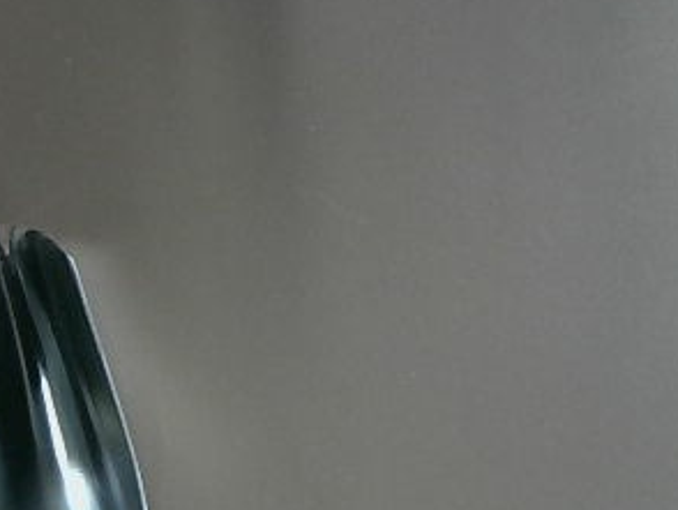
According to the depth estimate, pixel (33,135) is 34.0 cm from the camera.
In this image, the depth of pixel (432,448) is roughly 34.8 cm.
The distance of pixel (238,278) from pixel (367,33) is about 8.8 cm.
